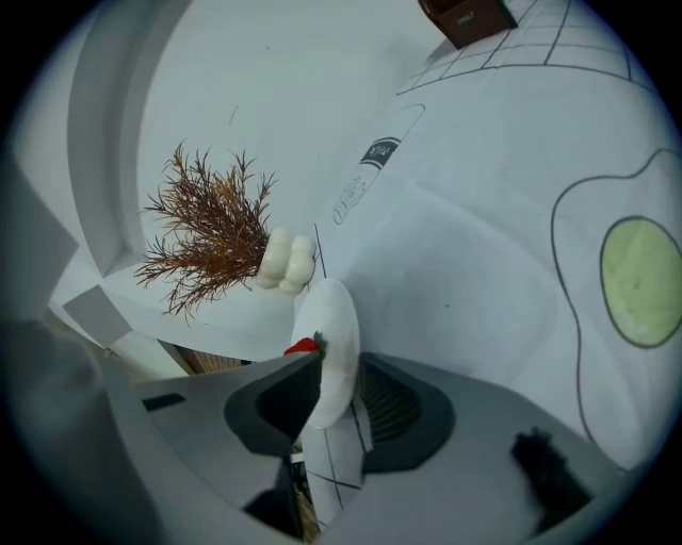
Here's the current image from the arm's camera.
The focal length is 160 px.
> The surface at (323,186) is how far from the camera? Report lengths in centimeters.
In this image, the depth of the surface at (323,186) is roughly 37.8 cm.
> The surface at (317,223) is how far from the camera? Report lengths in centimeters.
In this image, the depth of the surface at (317,223) is roughly 31.2 cm.
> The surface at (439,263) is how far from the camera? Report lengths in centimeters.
In this image, the depth of the surface at (439,263) is roughly 8.0 cm.
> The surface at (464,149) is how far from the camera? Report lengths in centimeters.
In this image, the depth of the surface at (464,149) is roughly 7.7 cm.
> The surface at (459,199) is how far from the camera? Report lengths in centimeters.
In this image, the depth of the surface at (459,199) is roughly 7.6 cm.
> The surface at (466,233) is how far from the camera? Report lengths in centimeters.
In this image, the depth of the surface at (466,233) is roughly 7.0 cm.
